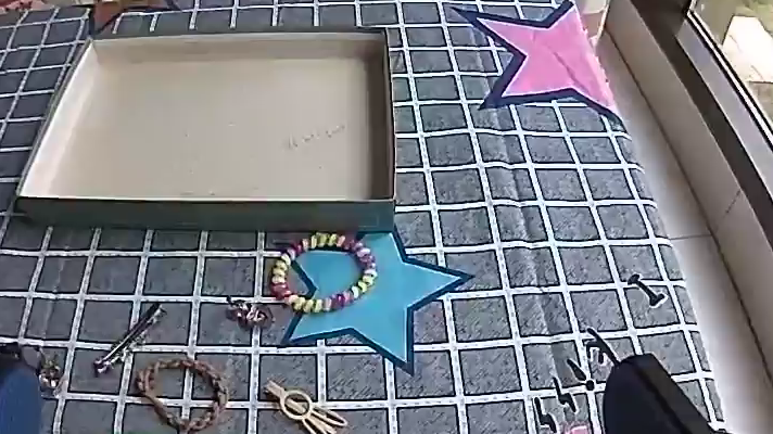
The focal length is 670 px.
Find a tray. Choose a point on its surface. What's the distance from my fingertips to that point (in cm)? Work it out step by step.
Where the fingertips would meet: at (323, 356), depth: about 12.9 cm
Tray: at (164, 129), depth: about 57.2 cm
Ahead = object depth - fingertip depth = 57.2 - 12.9 = 44.3 cm
Right of the fingertips: about -13.5 cm
Down from the fingertips: about -7.4 cm
Distance = sqrt(ahead^2 + right^2 + down^2) = sqrt(44.3^2 + (-13.5)^2 + (-7.4)^2) = 46.9 cm
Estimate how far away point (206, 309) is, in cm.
45.1
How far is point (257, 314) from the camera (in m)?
0.444
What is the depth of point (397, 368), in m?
0.414
